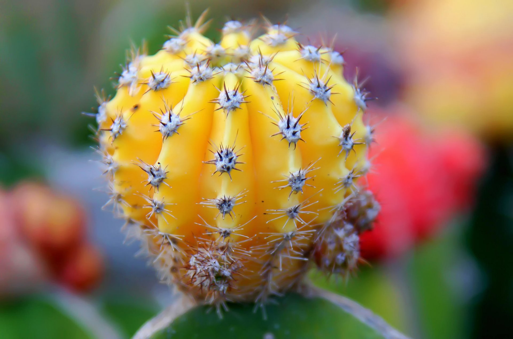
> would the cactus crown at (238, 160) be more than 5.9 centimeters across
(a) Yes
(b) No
b
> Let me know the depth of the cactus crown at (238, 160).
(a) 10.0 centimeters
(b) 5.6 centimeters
a
